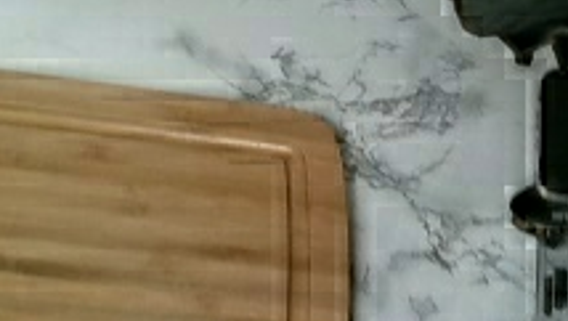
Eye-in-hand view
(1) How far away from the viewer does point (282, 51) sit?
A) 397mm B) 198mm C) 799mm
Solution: A
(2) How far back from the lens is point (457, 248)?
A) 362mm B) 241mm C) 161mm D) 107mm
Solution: A
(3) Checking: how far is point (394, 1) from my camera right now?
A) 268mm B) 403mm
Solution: B
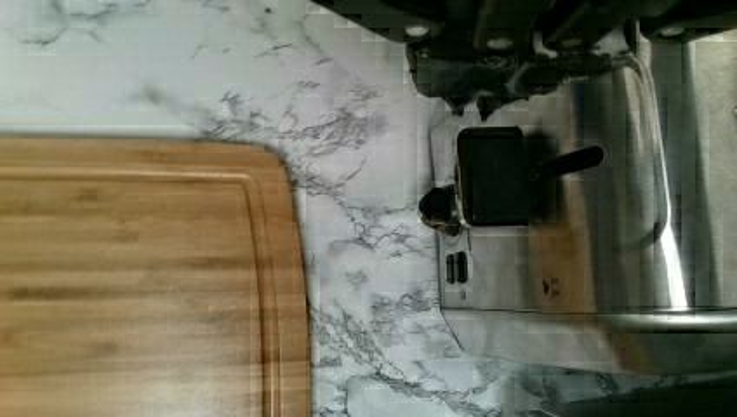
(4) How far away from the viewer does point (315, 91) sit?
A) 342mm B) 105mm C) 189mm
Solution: A
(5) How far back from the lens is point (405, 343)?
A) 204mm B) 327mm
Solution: B
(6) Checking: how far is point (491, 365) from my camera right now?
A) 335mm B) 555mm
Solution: A
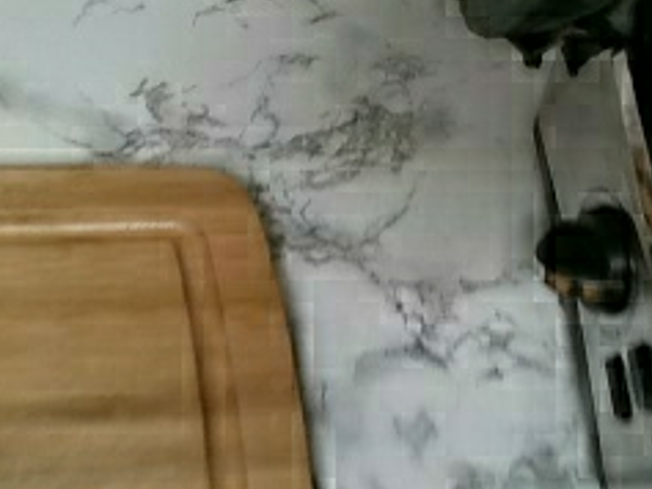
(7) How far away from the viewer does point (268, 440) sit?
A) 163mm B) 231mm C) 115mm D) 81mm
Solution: B
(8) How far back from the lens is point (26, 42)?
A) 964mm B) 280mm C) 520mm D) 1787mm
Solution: B
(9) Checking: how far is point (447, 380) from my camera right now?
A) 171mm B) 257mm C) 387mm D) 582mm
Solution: B
